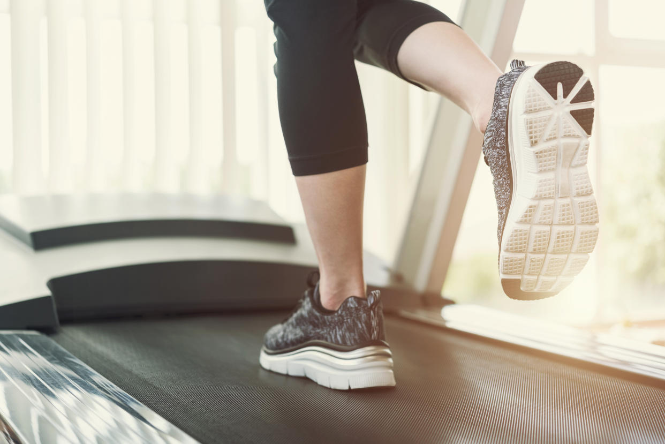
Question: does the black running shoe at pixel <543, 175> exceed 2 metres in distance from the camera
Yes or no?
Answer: no

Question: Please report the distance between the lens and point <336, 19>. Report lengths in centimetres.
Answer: 104.5

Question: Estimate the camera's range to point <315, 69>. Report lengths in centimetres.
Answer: 104.2

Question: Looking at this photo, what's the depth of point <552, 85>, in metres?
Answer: 0.956

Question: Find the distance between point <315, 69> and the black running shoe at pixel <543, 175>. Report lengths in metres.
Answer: 0.294

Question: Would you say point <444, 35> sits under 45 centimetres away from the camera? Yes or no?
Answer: no

